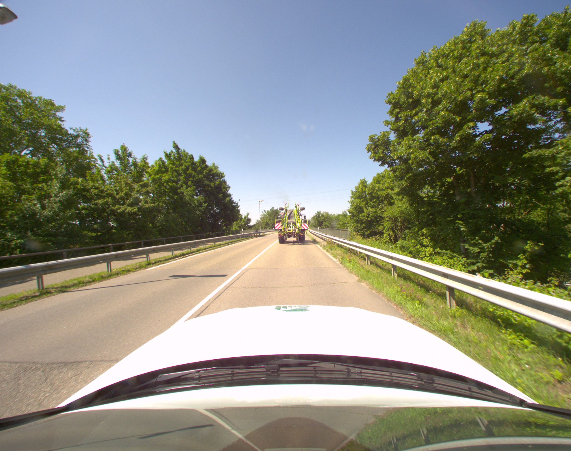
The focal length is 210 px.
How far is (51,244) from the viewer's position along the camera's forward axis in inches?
396

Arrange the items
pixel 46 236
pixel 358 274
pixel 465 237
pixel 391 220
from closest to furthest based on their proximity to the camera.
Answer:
1. pixel 358 274
2. pixel 465 237
3. pixel 46 236
4. pixel 391 220

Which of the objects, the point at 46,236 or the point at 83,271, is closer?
the point at 83,271

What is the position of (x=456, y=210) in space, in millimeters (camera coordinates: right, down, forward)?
(6714, -527, 8569)

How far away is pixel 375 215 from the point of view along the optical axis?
54.1 feet

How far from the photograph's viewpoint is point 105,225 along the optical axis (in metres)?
13.9

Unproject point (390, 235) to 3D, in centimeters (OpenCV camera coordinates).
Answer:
(752, 84, 1585)

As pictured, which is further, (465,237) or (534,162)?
(465,237)

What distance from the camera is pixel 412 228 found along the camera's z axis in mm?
12758

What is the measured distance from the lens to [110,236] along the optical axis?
46.5 ft

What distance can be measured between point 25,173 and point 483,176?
79.4ft

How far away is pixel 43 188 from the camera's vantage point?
11.4 meters

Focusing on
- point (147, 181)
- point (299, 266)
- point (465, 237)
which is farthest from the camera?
point (147, 181)

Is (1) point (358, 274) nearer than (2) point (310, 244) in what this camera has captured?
Yes

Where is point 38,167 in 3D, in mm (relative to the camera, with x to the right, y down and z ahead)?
(-13946, -3109, 11875)

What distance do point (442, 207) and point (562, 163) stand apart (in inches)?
210

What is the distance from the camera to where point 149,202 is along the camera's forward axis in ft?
51.6

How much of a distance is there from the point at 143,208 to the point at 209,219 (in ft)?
43.9

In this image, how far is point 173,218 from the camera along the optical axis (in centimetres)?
2069

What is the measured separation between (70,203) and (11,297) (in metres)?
9.07

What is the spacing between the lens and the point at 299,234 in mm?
18442

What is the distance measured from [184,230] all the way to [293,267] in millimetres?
17420

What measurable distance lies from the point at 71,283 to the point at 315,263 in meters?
7.31
